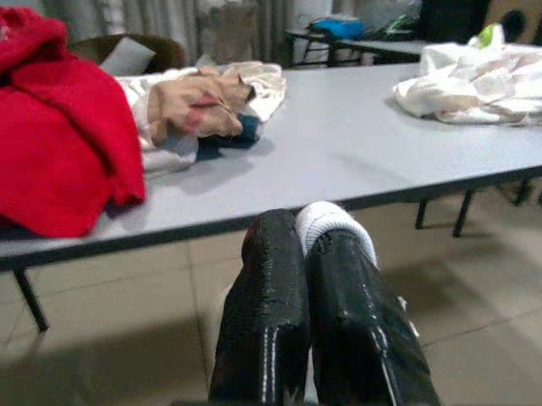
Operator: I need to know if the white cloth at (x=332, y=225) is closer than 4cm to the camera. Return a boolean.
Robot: false
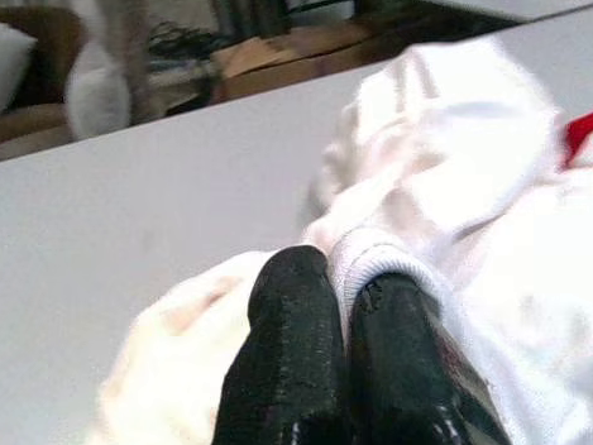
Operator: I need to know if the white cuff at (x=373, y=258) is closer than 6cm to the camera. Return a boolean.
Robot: false
